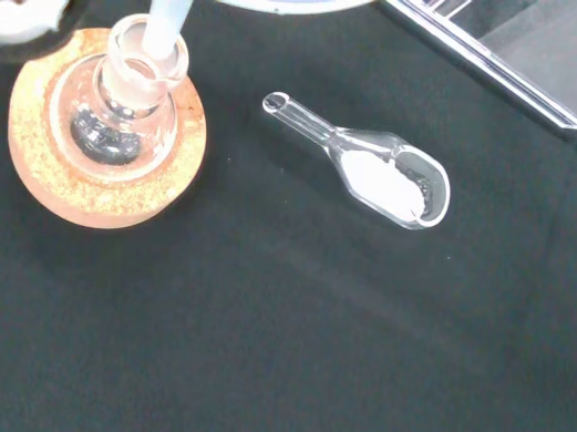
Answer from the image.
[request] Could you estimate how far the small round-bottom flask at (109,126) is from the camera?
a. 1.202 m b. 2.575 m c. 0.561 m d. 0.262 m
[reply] d
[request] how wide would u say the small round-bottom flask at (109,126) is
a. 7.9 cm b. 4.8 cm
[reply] a
